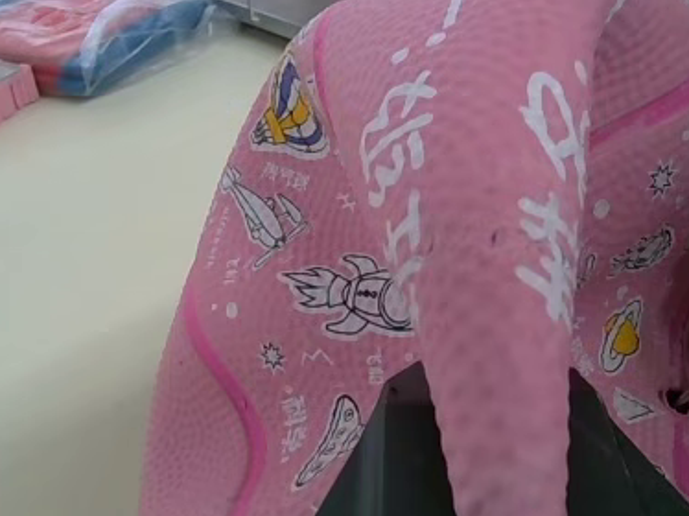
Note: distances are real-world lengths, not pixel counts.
| line length the spot at column 48, row 122 to the spot at column 487, row 65 | 14.9 inches |
| the spot at column 376, row 8 depth from viewpoint | 3.9 inches |
| est. distance the spot at column 638, row 247 to the spot at column 376, row 8 | 2.5 inches |
| the spot at column 48, row 122 depth value | 16.0 inches |
